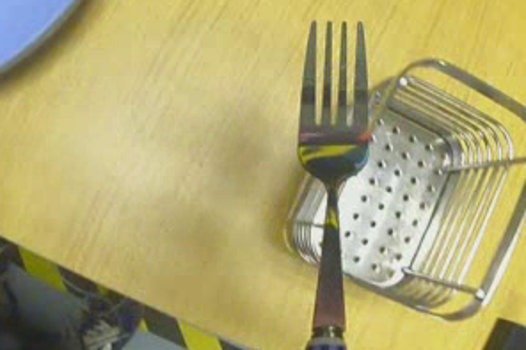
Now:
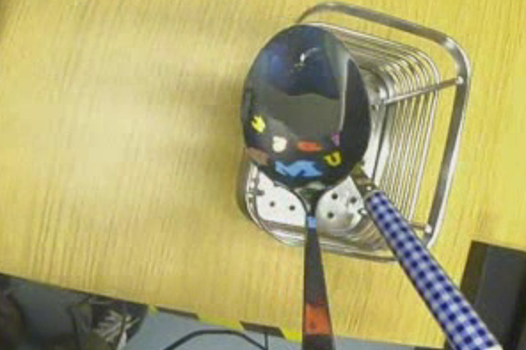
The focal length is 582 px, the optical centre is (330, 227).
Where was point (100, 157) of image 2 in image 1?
[161, 159]
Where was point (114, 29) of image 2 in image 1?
[208, 40]
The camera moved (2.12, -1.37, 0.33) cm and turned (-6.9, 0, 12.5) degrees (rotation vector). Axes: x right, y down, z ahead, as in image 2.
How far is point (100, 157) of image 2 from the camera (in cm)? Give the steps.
Same point in image 1: (161, 159)
Lens distortion: too large to triangulate
Estimated depth ~ 29.6 cm
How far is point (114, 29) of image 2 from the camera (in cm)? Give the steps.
Same point in image 1: (208, 40)
Lens distortion: too large to triangulate
Estimated depth ~ 28.7 cm
